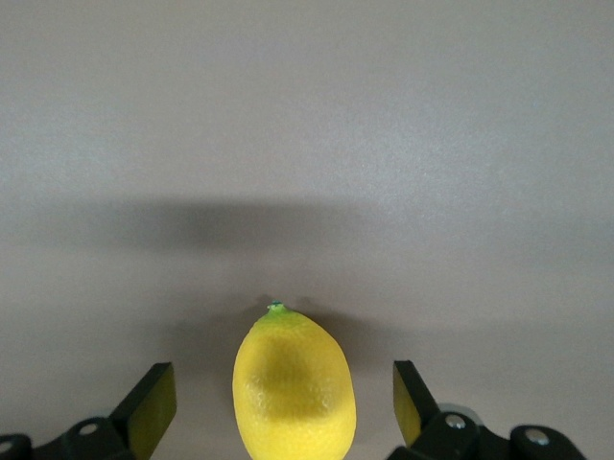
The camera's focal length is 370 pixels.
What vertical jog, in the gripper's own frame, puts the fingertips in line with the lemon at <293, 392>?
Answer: Down by 1.4 cm
